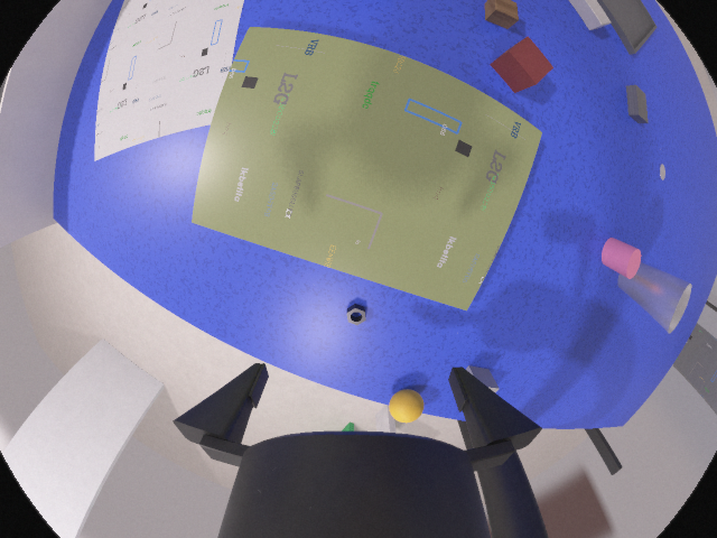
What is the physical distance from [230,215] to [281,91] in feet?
0.32

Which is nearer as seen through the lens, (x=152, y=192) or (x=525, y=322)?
(x=152, y=192)

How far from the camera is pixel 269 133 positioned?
14.7 centimetres

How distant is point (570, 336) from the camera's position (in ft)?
0.80

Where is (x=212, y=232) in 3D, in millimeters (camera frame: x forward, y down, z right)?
(197, -33, -132)

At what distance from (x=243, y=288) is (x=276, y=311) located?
0.04 m

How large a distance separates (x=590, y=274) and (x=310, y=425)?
1.72 m

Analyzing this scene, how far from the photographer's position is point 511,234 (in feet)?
0.64

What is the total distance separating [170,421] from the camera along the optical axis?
5.297 ft

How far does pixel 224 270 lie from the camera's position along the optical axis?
211 millimetres

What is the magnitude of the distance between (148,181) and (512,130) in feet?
1.07

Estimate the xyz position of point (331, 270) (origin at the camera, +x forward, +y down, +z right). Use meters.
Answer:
(0.210, 0.001, -0.023)

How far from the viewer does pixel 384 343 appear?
239mm

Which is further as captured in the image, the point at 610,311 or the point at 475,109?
the point at 610,311

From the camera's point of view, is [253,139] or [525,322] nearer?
[253,139]

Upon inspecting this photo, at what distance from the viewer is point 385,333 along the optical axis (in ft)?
0.77

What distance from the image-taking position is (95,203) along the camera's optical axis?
17.8 cm
